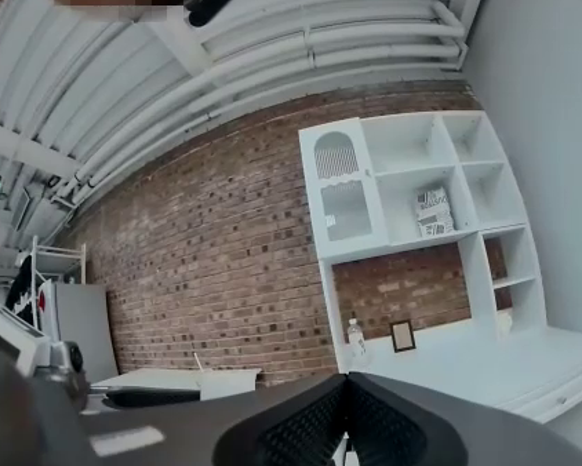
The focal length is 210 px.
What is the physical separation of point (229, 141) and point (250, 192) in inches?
20.51

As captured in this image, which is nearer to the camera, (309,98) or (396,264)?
(396,264)

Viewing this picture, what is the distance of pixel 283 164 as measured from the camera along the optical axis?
54.63 inches

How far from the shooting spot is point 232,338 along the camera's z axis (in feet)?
4.005

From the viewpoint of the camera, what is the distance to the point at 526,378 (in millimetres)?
264

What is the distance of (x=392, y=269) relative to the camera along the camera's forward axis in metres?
1.006

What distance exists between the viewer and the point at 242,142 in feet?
5.119

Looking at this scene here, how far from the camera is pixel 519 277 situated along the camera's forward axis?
58.3 cm

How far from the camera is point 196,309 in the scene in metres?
1.355

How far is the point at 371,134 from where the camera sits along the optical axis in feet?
3.320

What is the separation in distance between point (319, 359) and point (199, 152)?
1.758m

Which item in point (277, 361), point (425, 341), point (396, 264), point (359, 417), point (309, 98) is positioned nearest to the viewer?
point (359, 417)

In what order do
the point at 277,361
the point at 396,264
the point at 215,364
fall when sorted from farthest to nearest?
the point at 215,364 > the point at 277,361 > the point at 396,264

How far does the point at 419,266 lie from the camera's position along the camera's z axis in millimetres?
958

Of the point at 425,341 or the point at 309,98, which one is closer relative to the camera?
the point at 425,341

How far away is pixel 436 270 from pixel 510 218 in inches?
18.89

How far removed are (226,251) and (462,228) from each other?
1350mm

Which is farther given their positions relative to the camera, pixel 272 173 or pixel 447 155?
pixel 272 173

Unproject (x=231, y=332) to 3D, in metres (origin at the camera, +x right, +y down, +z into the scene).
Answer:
(-0.401, 0.610, 1.232)

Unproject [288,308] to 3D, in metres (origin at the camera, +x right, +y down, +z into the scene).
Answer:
(-0.023, 0.426, 1.149)

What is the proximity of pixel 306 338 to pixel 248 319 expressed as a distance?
37.7cm

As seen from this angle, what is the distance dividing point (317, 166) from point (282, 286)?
2.237 feet

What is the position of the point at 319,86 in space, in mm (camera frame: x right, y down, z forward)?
(158, -1111, 1444)
